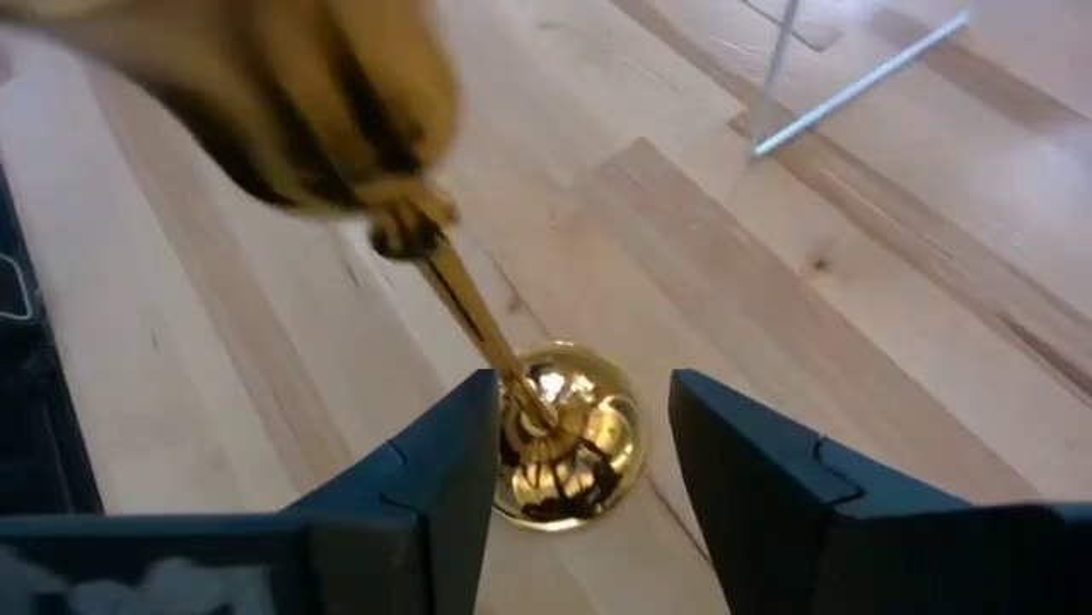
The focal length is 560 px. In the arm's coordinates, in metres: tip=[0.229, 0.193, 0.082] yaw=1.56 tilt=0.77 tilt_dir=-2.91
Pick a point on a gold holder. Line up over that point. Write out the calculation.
Gold holder: pixel (574, 445)
Where the gripper would land: (634, 460)
Gap right in the picture ≈ -0.021 m
Gap up in the picture ≈ 0.006 m
Picture right, in the arm's axes = (cos(yaw), sin(yaw)) = (cos(1.56), sin(1.56)) = (0.011, 1.000)
Picture up, in the arm's axes = (-sin(yaw), cos(yaw)) = (-1.000, 0.011)
Move = gap right × picture right + gap up × picture up = -0.021 × (0.011, 1.000) + 0.006 × (-1.000, 0.011) = (-0.006, -0.021) m
Target = tip + move = (0.229, 0.193) + (-0.006, -0.021) = (0.223, 0.172) m
Distance to move = √((-0.006)² + (-0.021)²) = 0.022 m
Lined up to begin with (within 0.02 m)? 0.022 ≥ 0.02, so no
